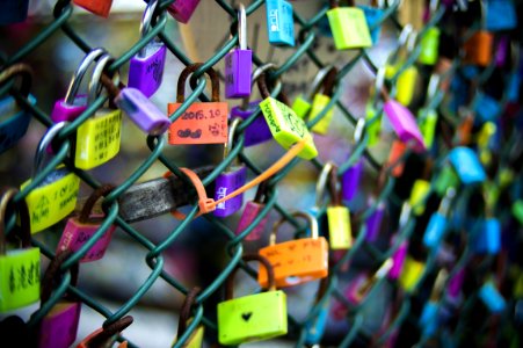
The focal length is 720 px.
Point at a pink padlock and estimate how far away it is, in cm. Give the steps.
Position in the image: (87, 229)
Edges: (80, 261), (104, 185)
Apparent size = sqrt((104 - 80)^2 + (261 - 185)^2) = 80 px
Real size ≈ 4.4 cm
Distance = focal length * real size / apparent size = 720 * 4.4 / 80 = 39.6 cm
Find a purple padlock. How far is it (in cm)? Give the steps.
Position in the image: (239, 63)
Edges: (235, 96), (244, 6)
Apparent size = sqrt((244 - 235)^2 + (96 - 6)^2) = 90 px
Real size ≈ 5.3 cm
Distance = focal length * real size / apparent size = 720 * 5.3 / 90 = 42.4 cm
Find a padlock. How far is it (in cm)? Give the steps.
Position in the image: (97, 129)
Edges: (94, 167), (106, 55)
Apparent size = sqrt((106 - 94)^2 + (167 - 55)^2) = 113 px
Real size ≈ 5.9 cm
Distance = focal length * real size / apparent size = 720 * 5.9 / 113 = 37.6 cm
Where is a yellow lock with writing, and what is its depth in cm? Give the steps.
Position in the image: (50, 188)
Edges: (46, 227), (55, 124)
Apparent size = sqrt((55 - 46)^2 + (227 - 124)^2) = 103 px
Real size ≈ 5.4 cm
Distance = focal length * real size / apparent size = 720 * 5.4 / 103 = 37.7 cm
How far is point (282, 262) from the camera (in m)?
0.47
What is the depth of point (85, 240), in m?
0.40
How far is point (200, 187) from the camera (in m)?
0.43
